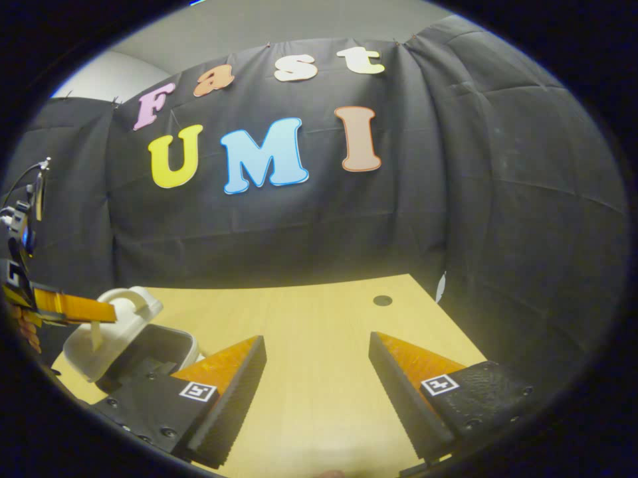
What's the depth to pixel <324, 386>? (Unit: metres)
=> Roughly 0.306 metres.
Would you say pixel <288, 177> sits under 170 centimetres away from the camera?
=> yes
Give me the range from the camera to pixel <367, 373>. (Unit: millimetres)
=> Close to 329 millimetres.
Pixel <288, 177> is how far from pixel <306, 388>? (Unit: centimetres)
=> ~74.0 centimetres
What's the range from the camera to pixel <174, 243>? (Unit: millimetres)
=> Its depth is about 816 millimetres.
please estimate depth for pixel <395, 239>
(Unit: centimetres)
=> I'd estimate 83.5 centimetres.
